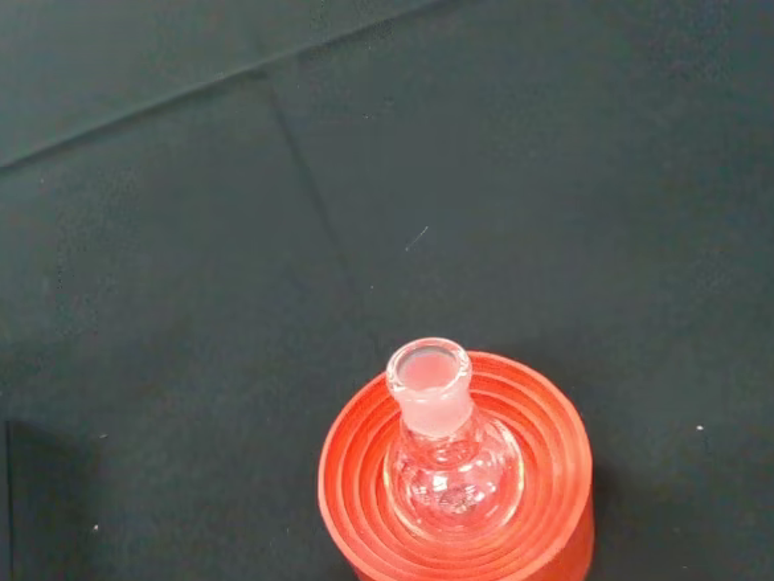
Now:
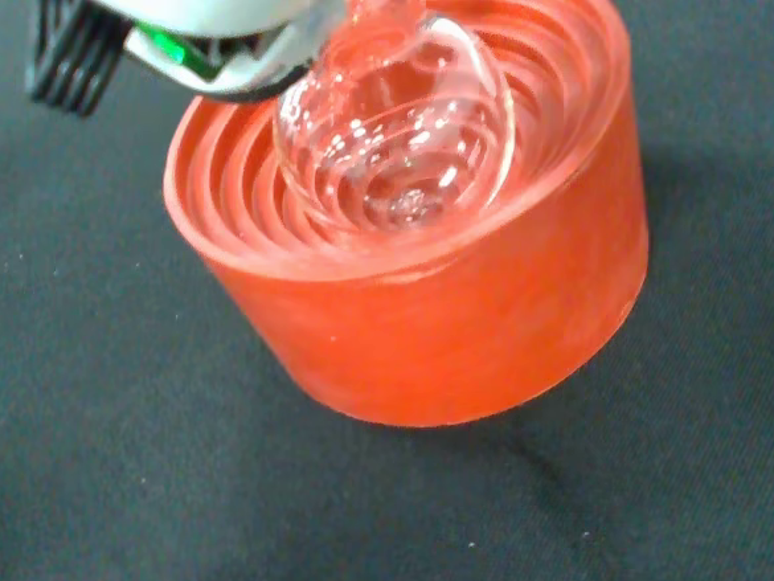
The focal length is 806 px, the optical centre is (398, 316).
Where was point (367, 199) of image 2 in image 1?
[434, 512]
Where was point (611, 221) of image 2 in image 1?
[574, 555]
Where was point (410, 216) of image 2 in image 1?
[458, 524]
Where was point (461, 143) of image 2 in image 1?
[493, 490]
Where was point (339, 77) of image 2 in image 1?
[430, 453]
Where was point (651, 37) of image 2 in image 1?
[607, 370]
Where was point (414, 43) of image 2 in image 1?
[474, 440]
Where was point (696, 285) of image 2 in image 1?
[618, 574]
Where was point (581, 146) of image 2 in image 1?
[563, 531]
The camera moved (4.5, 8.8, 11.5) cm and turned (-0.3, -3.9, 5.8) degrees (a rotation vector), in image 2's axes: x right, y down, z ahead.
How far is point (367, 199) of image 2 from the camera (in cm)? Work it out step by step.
In image 1: (434, 512)
Lens distortion: small
Corrected for the turn = (434, 512) rotated by (0.3, 3.9, -5.8) degrees = (509, 501)
Parallax in y = 501 − 199 = 302 px
Pixels from centre = 501 − 316 = 185 px
Depth = (focal length × move down − pixels from centre × move ahead) / parallax = (806 × 8.8 − 185 × 11.5) / 302 = (7092.8 − 2127.5) / 302 = 4965.3 / 302 = 16.4 cm
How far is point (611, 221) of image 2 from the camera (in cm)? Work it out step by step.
In image 1: (574, 555)
Lens distortion: small
Corrected for the turn = (574, 555) rotated by (0.3, 3.9, -5.8) degrees = (656, 533)
Parallax in y = 533 − 221 = 312 px
Pixels from centre = 533 − 316 = 217 px
Depth = (focal length × move down − pixels from centre × move ahead) / parallax = (806 × 8.8 − 217 × 11.5) / 312 = (7092.8 − 2495.5) / 312 = 4597.3 / 312 = 14.7 cm
